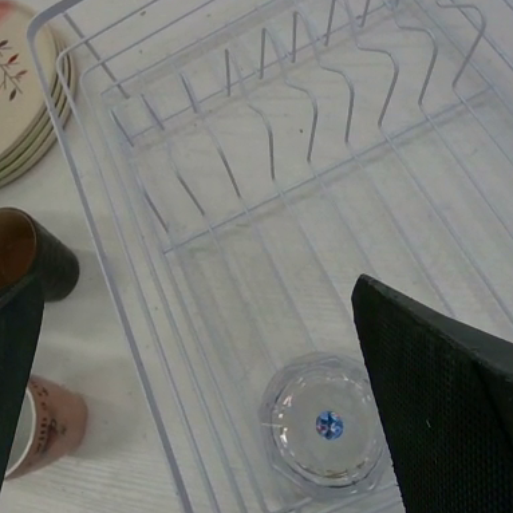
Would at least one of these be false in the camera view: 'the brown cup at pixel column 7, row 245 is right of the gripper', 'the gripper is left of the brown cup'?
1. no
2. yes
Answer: 2. yes
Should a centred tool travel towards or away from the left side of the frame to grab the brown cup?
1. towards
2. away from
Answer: 1. towards
